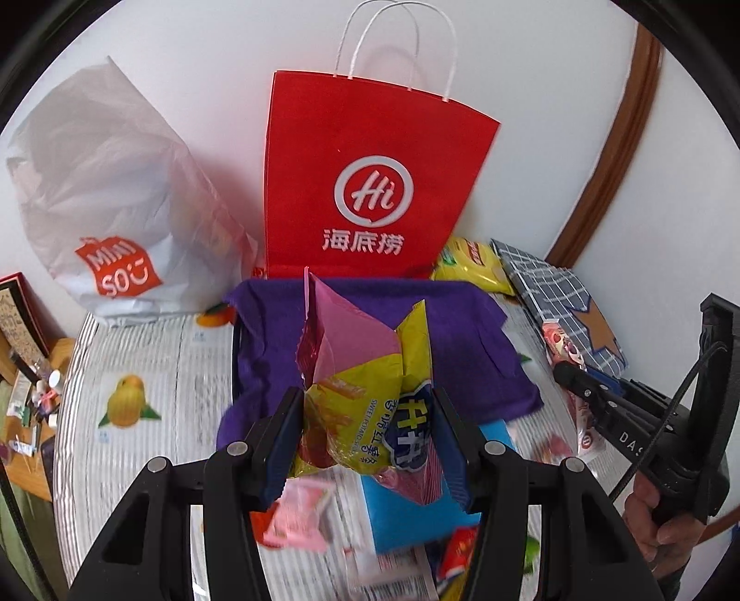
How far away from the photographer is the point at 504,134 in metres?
0.361

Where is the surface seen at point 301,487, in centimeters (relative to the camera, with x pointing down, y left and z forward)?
(13.3, 5.0, 19.6)

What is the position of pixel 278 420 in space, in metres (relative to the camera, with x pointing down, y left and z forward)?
(0.032, 0.028, 0.086)

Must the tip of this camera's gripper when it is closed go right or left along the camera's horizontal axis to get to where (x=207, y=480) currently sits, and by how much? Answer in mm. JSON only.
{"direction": "left", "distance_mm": 40}

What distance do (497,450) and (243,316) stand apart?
283 millimetres

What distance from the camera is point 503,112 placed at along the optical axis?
327mm

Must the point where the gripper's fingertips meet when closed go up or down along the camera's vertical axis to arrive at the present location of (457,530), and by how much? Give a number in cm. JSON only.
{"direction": "down", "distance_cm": 13.1}

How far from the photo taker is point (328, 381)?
0.319ft

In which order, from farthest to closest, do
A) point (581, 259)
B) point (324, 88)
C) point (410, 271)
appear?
point (581, 259) → point (410, 271) → point (324, 88)

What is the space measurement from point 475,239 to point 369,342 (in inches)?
20.03

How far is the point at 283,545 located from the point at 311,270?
30.2 centimetres

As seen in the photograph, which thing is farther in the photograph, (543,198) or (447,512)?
(543,198)

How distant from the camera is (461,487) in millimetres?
66

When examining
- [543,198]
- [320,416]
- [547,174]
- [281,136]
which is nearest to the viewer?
[320,416]

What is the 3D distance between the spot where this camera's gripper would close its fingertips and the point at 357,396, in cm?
3.5

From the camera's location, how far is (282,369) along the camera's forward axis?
0.293 meters

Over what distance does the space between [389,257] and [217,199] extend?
22.2 cm

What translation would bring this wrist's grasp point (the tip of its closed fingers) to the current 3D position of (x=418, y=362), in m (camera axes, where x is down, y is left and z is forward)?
(-0.019, -0.021, -0.023)

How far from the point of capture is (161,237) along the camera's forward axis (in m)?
0.202

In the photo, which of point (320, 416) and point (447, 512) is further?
point (447, 512)

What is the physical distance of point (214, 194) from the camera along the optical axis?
0.881 ft

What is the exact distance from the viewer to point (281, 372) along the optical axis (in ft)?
0.951

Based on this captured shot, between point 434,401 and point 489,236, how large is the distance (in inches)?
20.99

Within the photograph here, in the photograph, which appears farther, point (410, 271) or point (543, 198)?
point (543, 198)

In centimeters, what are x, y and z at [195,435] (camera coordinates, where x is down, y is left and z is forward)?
(11.1, 16.3, 22.4)

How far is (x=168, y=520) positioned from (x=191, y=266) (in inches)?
10.38

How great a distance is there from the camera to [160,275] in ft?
0.755
